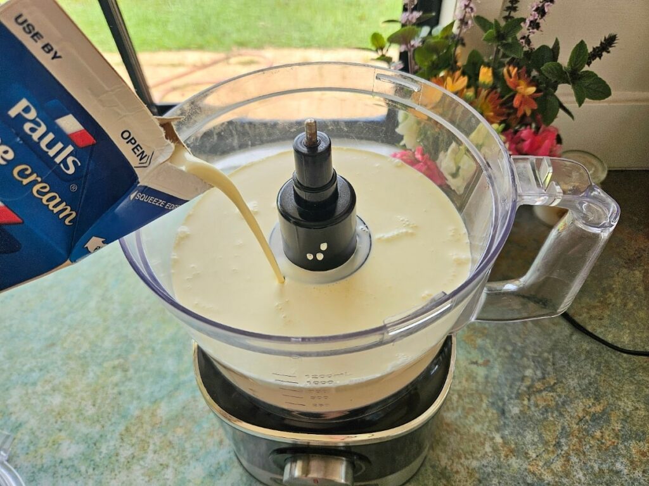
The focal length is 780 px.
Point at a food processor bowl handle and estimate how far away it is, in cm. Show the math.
Position in the image: (559, 244)
Endpoints: (523, 319), (582, 165)
Span in pixels = √((582 − 523)² + (319 − 165)²) = 165 px
True span ≈ 7.8 cm
Distance = focal length × true span ÷ span in pixels = 780 × 7.8 ÷ 165 = 36.9 cm
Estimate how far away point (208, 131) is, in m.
0.430
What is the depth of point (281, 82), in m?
0.435
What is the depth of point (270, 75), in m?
0.428
